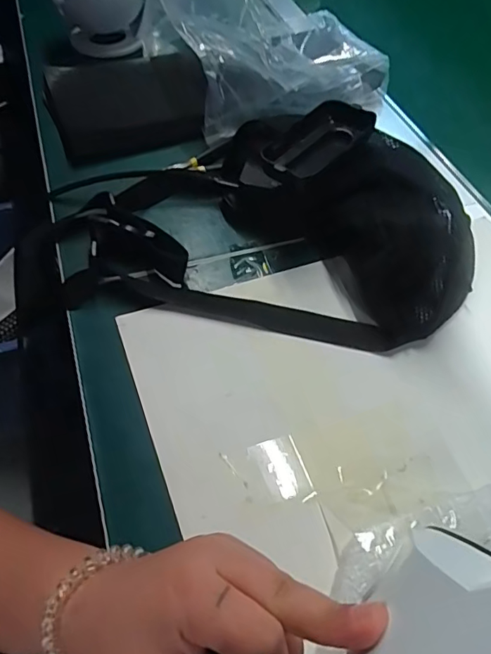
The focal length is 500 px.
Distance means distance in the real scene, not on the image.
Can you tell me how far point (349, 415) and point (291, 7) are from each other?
3.003ft

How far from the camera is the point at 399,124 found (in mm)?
609

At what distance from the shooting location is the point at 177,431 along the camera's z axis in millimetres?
325

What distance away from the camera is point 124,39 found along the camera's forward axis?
2.077 ft

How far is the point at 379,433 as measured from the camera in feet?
1.083

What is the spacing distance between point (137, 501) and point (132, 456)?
0.028 m

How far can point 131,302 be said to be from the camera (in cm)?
38.7

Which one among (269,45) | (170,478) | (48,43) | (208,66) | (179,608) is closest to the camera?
(179,608)

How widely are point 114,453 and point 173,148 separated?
330 millimetres

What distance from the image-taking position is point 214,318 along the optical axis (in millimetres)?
383

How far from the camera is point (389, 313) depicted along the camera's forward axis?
15.01 inches

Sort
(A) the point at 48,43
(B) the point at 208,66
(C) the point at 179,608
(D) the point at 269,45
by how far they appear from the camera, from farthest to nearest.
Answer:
1. (A) the point at 48,43
2. (D) the point at 269,45
3. (B) the point at 208,66
4. (C) the point at 179,608

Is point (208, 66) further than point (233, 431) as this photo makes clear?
Yes

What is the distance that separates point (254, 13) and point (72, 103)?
23.9 cm

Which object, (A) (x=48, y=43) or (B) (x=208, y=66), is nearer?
(B) (x=208, y=66)

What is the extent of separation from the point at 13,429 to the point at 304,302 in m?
0.810

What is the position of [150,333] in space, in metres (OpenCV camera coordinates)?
(-0.071, 0.005, 0.370)

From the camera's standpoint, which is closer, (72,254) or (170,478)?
(170,478)

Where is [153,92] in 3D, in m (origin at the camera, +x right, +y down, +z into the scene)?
(-0.115, -0.295, 0.623)

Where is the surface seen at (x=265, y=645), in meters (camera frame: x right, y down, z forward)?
(0.007, 0.113, 0.176)

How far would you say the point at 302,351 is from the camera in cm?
36.7

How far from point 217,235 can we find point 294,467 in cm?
21.5

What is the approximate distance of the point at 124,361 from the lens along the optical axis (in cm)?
35.6
